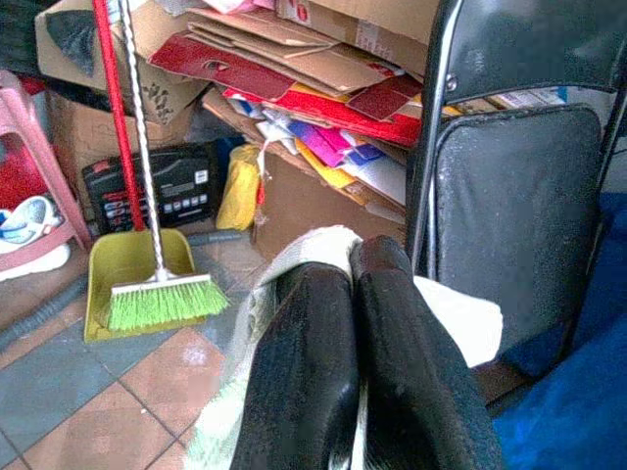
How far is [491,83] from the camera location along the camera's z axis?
0.46 m

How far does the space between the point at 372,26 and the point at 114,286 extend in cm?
74.1

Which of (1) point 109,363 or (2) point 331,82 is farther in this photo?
(1) point 109,363

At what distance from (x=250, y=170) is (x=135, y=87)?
0.30 metres

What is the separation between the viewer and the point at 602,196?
0.79m

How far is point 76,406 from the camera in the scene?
79.2 centimetres

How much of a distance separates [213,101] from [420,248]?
461 mm

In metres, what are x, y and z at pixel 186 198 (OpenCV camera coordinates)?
(-0.348, -0.086, 1.077)

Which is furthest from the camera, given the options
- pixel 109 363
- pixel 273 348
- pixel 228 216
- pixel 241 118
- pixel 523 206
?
pixel 228 216

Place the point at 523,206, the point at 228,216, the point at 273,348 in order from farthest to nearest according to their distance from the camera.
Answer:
1. the point at 228,216
2. the point at 523,206
3. the point at 273,348

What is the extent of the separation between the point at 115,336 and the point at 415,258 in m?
0.73

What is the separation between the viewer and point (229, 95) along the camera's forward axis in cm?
59.3

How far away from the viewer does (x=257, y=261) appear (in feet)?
3.55

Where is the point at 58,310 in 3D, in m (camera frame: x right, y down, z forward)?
(-0.592, 0.187, 0.912)

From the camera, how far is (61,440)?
75.2 cm

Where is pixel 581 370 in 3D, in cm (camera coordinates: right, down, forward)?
(44.9, 23.7, 66.7)

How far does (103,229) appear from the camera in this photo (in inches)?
39.71

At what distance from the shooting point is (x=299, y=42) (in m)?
0.61

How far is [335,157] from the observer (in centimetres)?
57.1

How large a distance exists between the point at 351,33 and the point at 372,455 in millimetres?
686

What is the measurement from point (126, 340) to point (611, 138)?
1.02 meters

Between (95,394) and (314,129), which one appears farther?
(95,394)

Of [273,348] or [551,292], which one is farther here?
[551,292]
